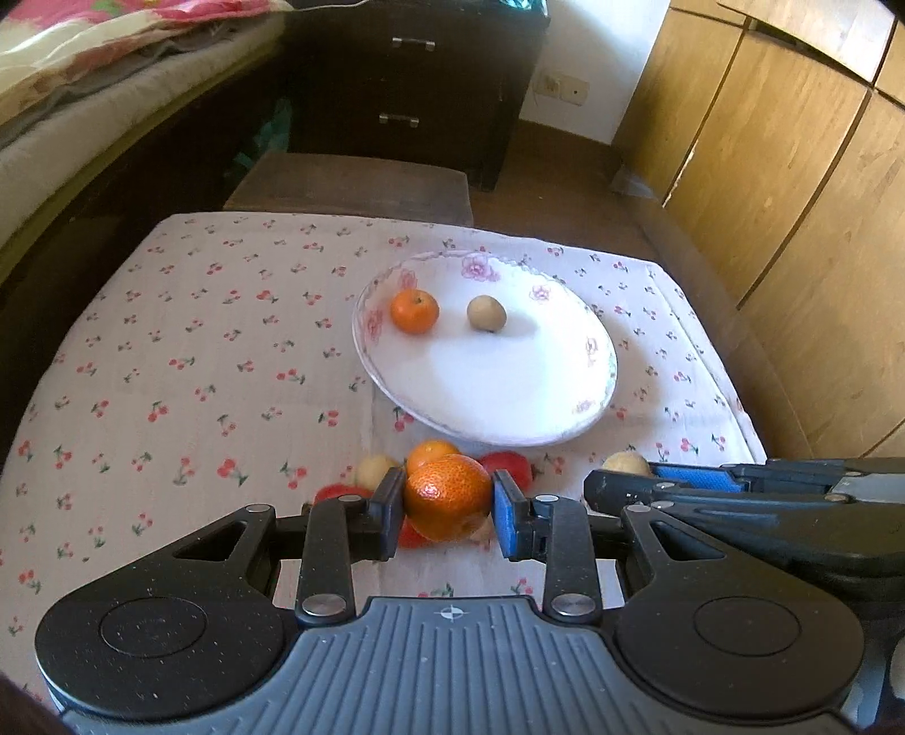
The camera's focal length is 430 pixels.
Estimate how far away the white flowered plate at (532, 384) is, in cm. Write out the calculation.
Actual span ≈ 18.0 cm
Opposite edges: (354, 312), (614, 386)
Span in the image = √((614 - 354)² + (386 - 312)²) = 270 px
Distance from the camera = focal length × actual span / span in the image = 430 × 18.0 / 270 = 28.7 cm
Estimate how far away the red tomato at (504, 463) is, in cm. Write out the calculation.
Actual span ≈ 2.9 cm
Opposite edges: (488, 454), (532, 479)
Span in the image = √((532 - 488)² + (479 - 454)²) = 51 px
Distance from the camera = focal length × actual span / span in the image = 430 × 2.9 / 51 = 24.5 cm
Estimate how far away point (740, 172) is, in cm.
69.7
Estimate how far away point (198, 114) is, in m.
0.414
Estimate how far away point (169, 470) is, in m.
0.201
